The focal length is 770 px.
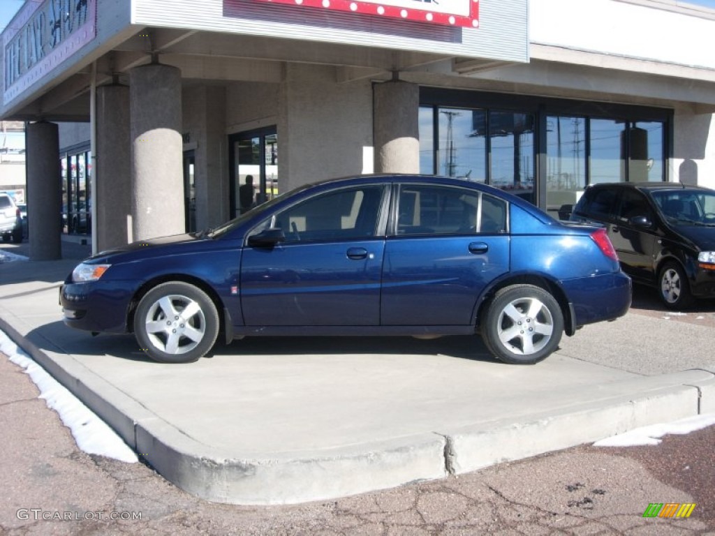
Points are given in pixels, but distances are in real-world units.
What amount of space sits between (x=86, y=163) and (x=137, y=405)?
18716 millimetres

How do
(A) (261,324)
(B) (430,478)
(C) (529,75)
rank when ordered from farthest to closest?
(C) (529,75), (A) (261,324), (B) (430,478)

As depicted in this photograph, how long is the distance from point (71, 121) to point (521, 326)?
593 inches

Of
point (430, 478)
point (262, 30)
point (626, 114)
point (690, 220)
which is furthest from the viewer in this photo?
point (626, 114)

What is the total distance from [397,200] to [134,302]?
97.6 inches

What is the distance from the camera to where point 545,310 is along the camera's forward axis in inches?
263

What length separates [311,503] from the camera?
420cm

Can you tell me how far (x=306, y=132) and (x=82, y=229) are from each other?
42.9 ft

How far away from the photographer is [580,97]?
15781 millimetres

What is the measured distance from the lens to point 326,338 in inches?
311

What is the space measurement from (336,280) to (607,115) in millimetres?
11948

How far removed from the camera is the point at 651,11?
49.8 feet

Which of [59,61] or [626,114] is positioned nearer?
[59,61]

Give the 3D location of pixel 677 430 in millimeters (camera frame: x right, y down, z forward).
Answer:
(2247, 1144, 5395)

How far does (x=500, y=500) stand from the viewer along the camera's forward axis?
425 cm

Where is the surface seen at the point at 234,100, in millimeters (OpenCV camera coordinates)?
(-2310, -3148, 14406)

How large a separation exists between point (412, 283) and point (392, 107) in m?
5.84

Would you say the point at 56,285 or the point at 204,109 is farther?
the point at 204,109

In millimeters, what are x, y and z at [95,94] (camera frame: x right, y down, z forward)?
(-4129, -2732, 12102)

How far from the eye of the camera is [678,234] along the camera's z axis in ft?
33.1

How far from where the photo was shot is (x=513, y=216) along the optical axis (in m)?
6.85

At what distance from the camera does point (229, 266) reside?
6.55 m

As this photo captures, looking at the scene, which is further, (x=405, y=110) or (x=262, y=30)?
(x=405, y=110)
